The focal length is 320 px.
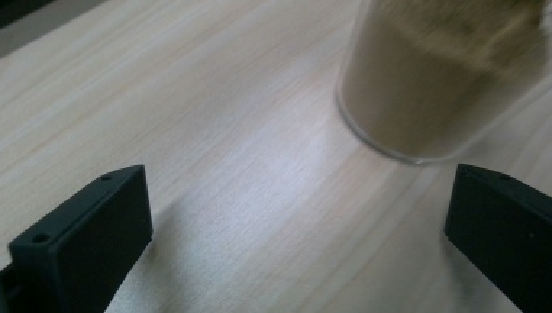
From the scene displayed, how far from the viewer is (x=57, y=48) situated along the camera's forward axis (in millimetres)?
162

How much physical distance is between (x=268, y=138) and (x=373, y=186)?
1.89 inches

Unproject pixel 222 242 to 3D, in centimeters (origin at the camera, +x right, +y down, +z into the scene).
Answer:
(-2.0, 3.2, 11.6)

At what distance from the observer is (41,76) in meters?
0.152

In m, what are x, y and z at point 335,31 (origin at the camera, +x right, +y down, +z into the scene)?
(0.033, -0.069, 0.174)

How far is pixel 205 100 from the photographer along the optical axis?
14.7cm

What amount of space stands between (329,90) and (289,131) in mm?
31

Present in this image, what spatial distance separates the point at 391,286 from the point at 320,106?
0.264 feet

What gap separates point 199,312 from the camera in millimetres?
104

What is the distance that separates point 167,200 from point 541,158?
157 mm

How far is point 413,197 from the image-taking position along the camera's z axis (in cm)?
12.7

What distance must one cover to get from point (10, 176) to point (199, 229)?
0.085 metres

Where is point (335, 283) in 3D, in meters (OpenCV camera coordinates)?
(0.021, 0.044, 0.110)

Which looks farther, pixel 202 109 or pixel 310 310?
pixel 202 109

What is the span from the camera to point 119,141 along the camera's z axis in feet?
0.444

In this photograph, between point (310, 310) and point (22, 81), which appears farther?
point (22, 81)

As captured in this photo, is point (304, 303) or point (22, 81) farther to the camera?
point (22, 81)

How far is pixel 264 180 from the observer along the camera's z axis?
12.9 cm

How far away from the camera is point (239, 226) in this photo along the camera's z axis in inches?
4.68

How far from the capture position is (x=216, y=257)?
113 millimetres

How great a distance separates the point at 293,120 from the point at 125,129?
7.6cm
